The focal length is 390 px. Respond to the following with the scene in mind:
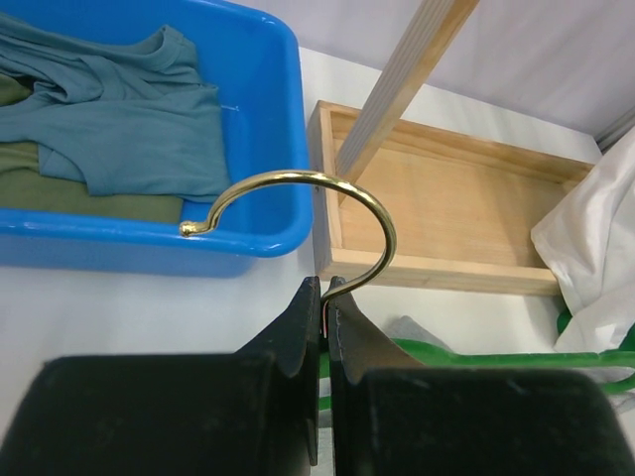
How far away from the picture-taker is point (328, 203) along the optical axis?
16.86 inches

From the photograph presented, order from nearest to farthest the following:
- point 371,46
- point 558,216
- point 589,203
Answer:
point 589,203 < point 558,216 < point 371,46

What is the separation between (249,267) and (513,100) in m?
0.661

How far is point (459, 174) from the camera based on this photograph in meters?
0.606

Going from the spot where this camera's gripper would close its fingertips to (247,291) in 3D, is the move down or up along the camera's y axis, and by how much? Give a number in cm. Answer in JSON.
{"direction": "down", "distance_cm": 3.5}

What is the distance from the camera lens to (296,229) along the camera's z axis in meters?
0.309

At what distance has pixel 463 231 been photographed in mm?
546

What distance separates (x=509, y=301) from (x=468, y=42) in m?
0.443

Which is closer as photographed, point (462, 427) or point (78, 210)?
point (462, 427)

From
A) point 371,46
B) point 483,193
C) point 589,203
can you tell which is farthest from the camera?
point 371,46

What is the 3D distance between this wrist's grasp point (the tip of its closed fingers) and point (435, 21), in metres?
0.241

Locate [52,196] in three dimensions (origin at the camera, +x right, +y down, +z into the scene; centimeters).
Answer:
(-24.4, -3.8, 34.5)

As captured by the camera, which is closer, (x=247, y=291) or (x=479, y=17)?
(x=247, y=291)

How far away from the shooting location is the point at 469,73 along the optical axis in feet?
2.325

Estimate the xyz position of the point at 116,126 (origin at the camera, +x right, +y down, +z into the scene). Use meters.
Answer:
(-0.210, -0.114, 0.392)

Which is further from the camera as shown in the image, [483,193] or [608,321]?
[483,193]

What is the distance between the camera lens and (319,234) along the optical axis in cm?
43.9

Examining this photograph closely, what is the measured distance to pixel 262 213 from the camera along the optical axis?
39.5 centimetres

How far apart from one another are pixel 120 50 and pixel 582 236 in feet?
1.939

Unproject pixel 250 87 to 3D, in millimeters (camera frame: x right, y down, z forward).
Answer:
(-91, -189, 485)

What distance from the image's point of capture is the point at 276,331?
0.301 ft

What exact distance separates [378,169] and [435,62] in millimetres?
247

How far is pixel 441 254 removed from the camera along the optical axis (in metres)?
0.510

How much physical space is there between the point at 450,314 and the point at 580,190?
24.0cm

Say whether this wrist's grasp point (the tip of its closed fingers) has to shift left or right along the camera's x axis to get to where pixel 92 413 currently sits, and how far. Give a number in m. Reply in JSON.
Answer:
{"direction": "left", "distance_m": 0.020}

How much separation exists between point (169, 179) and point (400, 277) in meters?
0.272

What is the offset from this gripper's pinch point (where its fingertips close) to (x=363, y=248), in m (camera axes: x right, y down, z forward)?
(0.049, -0.007, 0.324)
